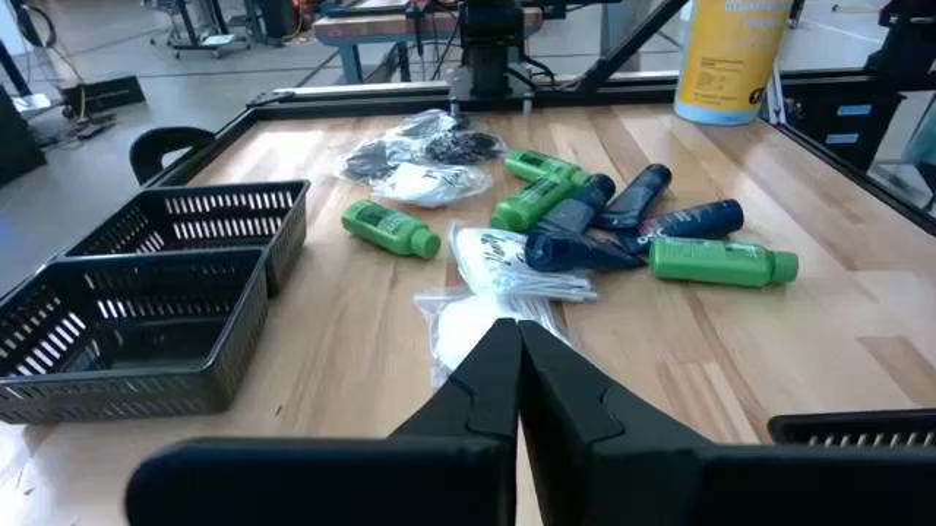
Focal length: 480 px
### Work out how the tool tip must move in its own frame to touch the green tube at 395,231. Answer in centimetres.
Left 7.6 cm, then down 5.6 cm, then forward 29.6 cm

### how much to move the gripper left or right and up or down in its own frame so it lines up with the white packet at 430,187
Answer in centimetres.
Left 5.3 cm, then down 3.4 cm

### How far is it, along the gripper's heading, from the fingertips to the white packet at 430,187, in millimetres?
384 mm

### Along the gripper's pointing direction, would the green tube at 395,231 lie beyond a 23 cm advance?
Yes

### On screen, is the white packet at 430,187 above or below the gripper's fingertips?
Above

